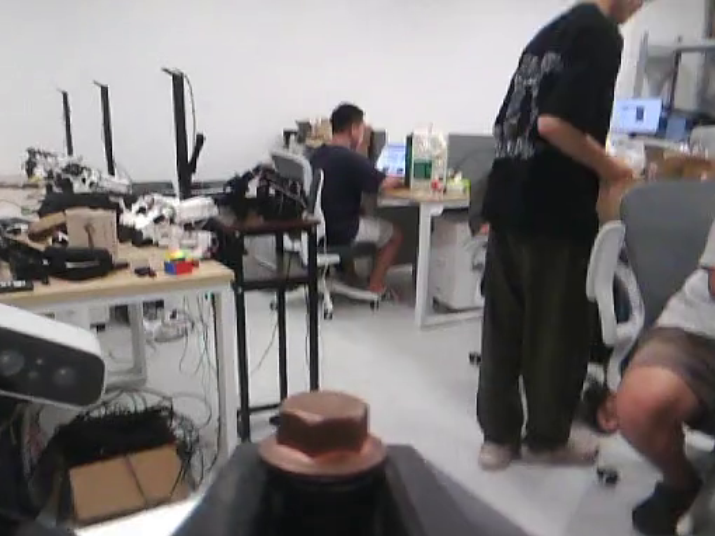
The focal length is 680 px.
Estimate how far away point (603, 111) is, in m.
1.851
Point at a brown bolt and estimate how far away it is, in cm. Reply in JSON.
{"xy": [323, 441], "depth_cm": 10.7}
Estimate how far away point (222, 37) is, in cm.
407.3
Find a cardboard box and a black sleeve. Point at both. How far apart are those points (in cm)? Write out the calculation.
Cardboard box: pixel (126, 484), depth ≈ 189.9 cm
Black sleeve: pixel (585, 83), depth ≈ 181.7 cm
Difference across the image ≈ 163.4 cm
Depth difference = 189.9 − 181.7 = 8.2 cm
Distance = √(difference across the image² + depth difference²) = √(163.4² + 8.2²) = 163.6 cm
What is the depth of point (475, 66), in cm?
454.7
